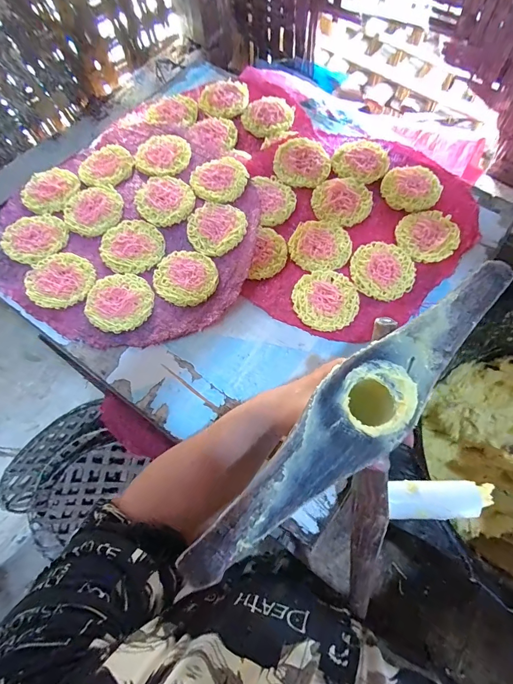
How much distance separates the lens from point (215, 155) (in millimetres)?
552

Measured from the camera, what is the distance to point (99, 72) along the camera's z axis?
0.75 m

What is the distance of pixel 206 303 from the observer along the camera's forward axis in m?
0.46

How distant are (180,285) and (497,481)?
1.789ft

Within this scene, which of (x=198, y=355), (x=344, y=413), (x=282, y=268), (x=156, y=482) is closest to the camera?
(x=344, y=413)

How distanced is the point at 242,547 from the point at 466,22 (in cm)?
79.8

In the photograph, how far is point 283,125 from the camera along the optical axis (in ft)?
1.89

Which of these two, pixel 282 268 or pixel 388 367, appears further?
pixel 282 268

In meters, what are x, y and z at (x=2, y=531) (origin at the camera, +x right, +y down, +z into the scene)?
(-0.746, 0.558, 1.068)

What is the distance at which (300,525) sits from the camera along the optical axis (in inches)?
13.59

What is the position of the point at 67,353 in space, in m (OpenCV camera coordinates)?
(-0.222, 0.014, 0.435)

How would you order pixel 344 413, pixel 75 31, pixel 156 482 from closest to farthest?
pixel 344 413
pixel 156 482
pixel 75 31

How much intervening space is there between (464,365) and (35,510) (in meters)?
1.20

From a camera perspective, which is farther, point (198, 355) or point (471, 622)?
point (471, 622)

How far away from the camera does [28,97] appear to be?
682mm

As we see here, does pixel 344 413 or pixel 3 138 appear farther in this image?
pixel 3 138

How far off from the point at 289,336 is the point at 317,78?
69.6 centimetres

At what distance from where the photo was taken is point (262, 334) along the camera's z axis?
0.43 metres

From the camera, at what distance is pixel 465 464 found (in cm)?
55.2

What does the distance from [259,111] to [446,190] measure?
0.31 meters

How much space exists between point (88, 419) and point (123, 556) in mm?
947

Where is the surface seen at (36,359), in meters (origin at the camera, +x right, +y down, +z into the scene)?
(-0.501, 0.042, 0.842)

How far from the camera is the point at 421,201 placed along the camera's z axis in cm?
50.0
